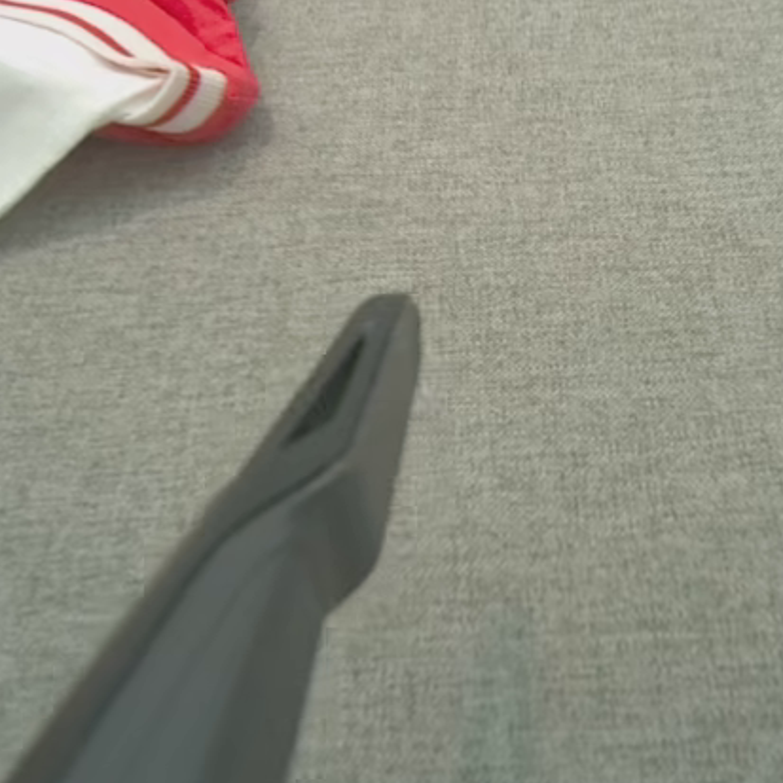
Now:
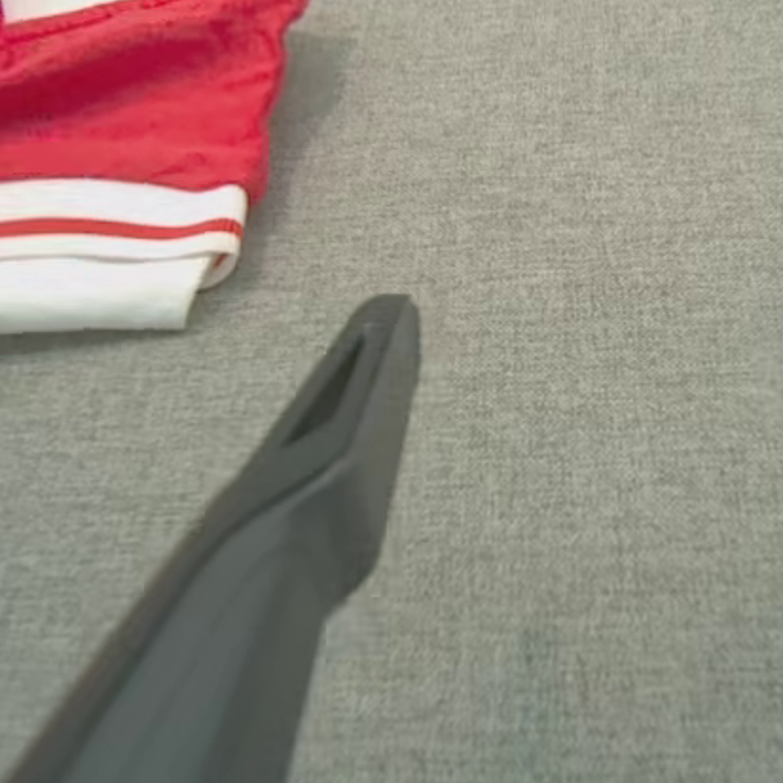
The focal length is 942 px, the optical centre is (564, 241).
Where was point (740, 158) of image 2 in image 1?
[599, 156]
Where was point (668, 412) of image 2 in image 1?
[511, 416]
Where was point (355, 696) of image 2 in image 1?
hidden
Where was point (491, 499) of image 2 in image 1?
hidden
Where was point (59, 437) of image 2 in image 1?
out of view
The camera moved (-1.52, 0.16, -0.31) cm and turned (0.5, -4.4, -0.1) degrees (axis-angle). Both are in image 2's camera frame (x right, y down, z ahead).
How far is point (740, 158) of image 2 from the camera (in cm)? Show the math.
Same point in image 1: (599, 156)
Lens distortion: small
Corrected for the turn = (599, 156) rotated by (-0.5, 4.4, 0.1) degrees = (672, 164)
Disparity in x = 672 - 740 = -68 px
Pixels from centre = 672 - 564 = 108 px
Depth = (focal length × move right - pixels from centre × move ahead) / disparity = (942 × (-1.52) - 108 × (-0.31)) / (-68) = (-1431.84 - (-33.48)) / (-68) = -1398.36 / (-68) = 20.6 cm
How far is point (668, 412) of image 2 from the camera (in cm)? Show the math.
Same point in image 1: (511, 416)
Lens distortion: small
Corrected for the turn = (511, 416) rotated by (-0.5, 4.4, 0.1) degrees = (583, 424)
Disparity in x = 583 - 668 = -85 px
Pixels from centre = 583 - 564 = 19 px
Depth = (focal length × move right - pixels from centre × move ahead) / disparity = (942 × (-1.52) - 19 × (-0.31)) / (-85) = (-1431.84 - (-5.89)) / (-85) = -1425.95 / (-85) = 16.8 cm
